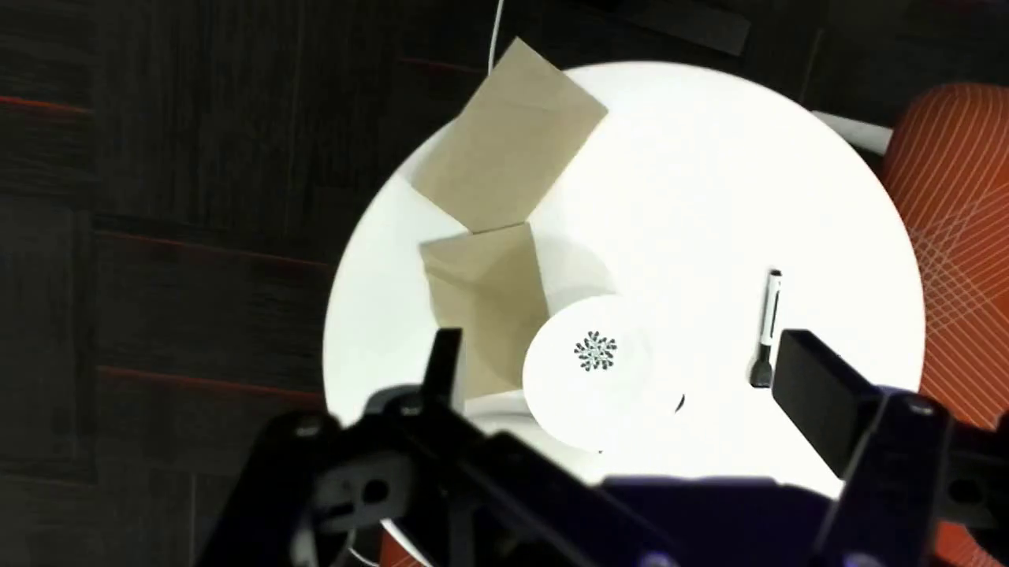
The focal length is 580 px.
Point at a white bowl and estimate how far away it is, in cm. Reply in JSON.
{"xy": [586, 371], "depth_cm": 57.0}
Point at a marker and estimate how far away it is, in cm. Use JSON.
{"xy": [758, 375], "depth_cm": 57.6}
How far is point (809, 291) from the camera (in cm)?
56.4
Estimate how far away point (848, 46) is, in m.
1.196
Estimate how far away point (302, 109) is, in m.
1.207
